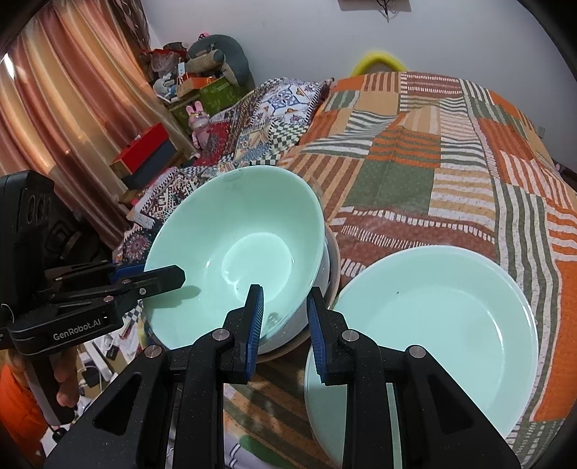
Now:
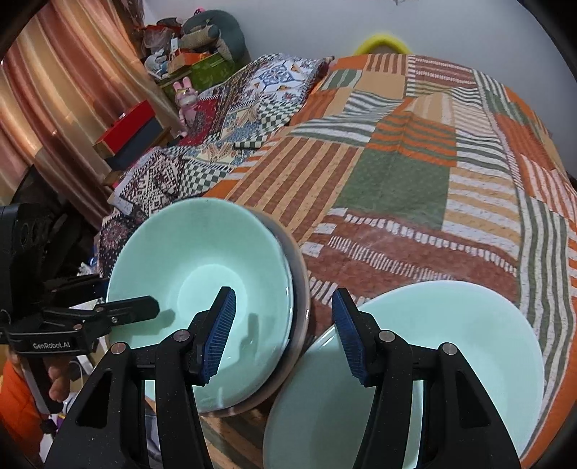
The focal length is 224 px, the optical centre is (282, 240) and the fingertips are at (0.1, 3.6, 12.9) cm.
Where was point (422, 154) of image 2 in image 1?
[412, 160]
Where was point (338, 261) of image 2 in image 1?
[350, 243]
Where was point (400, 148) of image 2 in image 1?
[393, 157]
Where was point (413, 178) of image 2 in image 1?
[404, 179]
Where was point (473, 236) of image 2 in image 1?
[453, 216]
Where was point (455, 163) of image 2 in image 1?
[439, 164]
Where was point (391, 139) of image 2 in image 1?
[385, 151]
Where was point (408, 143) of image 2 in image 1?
[399, 153]
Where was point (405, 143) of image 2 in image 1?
[397, 153]
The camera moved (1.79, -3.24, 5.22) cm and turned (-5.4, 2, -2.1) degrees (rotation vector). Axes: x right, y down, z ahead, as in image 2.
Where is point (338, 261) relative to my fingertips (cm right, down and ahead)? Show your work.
Match in image 1: (350, 243)
Lens distortion: small
With the camera's turn undone = (350, 243) rotated by (5.4, -2, 2.1) degrees = (342, 224)
Parallax in y = 224 - 261 = -37 px
Pixels from centre = 224 - 240 = -16 px
Depth = (focal length * move down - pixels from centre * move ahead) / parallax = (224 * (-3.24) - (-16) * 5.22) / (-37) = (-725.76 - (-83.52)) / (-37) = -642.24 / (-37) = 17.4 cm
Right of the camera ≈ 4.5 cm
Down from the camera ≈ 1.7 cm
Offset = (right, down, depth) - fingertips = (4.5, 1.7, 17.4) - (0.1, 3.6, 12.9) = (4.4, -1.9, 4.5) cm
Between the fingers? no
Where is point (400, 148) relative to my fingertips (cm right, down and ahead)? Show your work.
Match in image 1: (393, 157)
Lens distortion: too large to triangulate
Depth by eye ≈ 22.3 cm
Right of the camera ≈ 14.1 cm
Down from the camera ≈ -10.9 cm
Offset = (right, down, depth) - fingertips = (14.1, -10.9, 22.3) - (0.1, 3.6, 12.9) = (14.0, -14.5, 9.4) cm
Between the fingers? no
